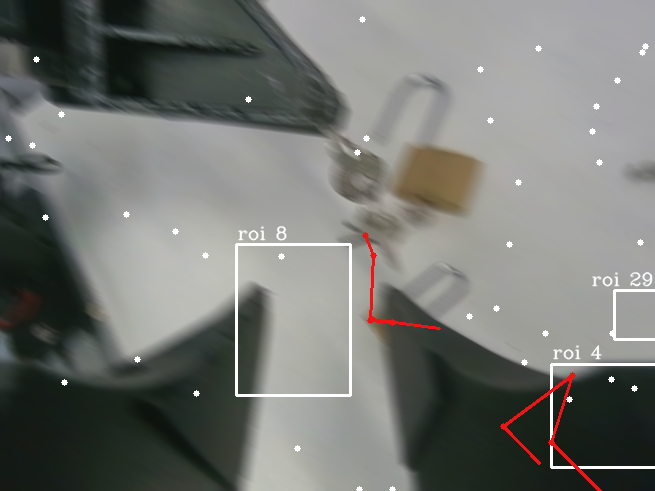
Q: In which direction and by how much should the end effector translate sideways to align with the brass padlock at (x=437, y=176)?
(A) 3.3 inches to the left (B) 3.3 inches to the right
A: (B)
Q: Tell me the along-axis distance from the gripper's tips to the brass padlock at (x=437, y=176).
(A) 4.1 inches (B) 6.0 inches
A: (B)
